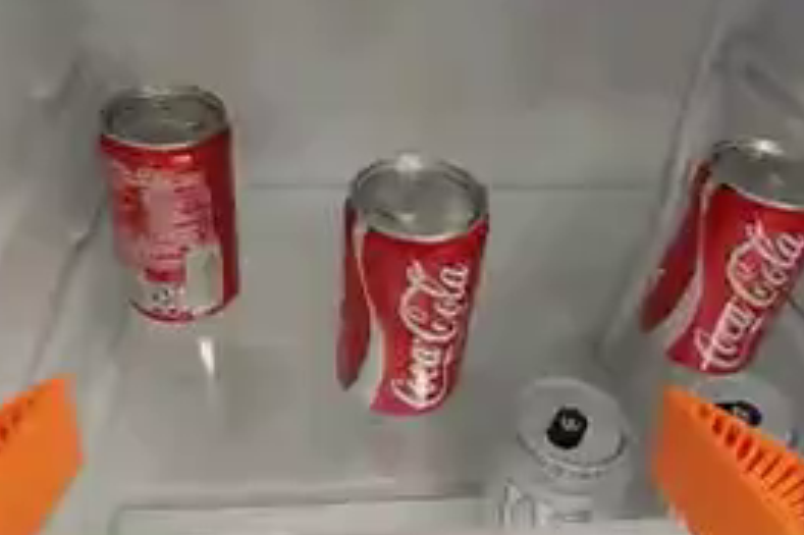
To crop this photo so the silvery-white can at 567,466 stays in but the red Coca-Cola can at 417,209 is cut off, which side should I trim from, right or left? Answer: Left
Would a gripper moving from the silvery-white can at 567,466 to the red Coca-Cola can at 417,209 need to go rightward in the frame? Answer: No
